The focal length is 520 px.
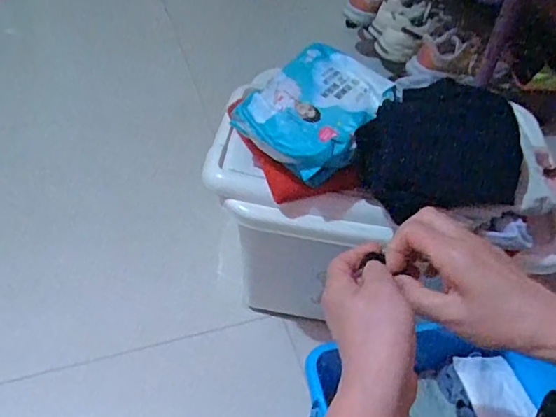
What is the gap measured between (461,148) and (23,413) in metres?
0.697

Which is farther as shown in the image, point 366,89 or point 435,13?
point 435,13

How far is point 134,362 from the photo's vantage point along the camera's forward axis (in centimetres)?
80.1

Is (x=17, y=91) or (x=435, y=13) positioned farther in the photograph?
(x=17, y=91)

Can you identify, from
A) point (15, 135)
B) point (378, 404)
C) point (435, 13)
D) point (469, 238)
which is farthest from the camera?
point (15, 135)

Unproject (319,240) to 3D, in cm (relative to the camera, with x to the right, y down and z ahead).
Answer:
(5.1, 3.9, 63.1)

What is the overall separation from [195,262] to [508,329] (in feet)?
2.128

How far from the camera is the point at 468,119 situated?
56.4 cm

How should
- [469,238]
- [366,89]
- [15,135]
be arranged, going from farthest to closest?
[15,135] → [366,89] → [469,238]

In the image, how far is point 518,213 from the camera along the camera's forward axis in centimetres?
55.8

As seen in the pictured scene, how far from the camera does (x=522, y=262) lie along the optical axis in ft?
2.013

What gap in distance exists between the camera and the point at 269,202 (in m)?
0.627

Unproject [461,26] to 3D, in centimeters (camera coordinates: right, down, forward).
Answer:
(37.5, -37.3, 106.1)

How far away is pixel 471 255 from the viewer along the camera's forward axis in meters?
0.369

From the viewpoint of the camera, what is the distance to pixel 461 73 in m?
1.150

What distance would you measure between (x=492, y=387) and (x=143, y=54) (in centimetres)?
121.9

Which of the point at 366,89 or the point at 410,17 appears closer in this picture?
the point at 366,89

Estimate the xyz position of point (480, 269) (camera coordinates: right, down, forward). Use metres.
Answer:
(0.141, 0.042, 0.362)

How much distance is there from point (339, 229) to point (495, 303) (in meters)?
0.284

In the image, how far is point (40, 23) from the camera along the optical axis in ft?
5.322

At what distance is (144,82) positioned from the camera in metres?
1.376

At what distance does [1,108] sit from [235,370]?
37.71 inches

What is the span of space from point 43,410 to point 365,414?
0.617 metres
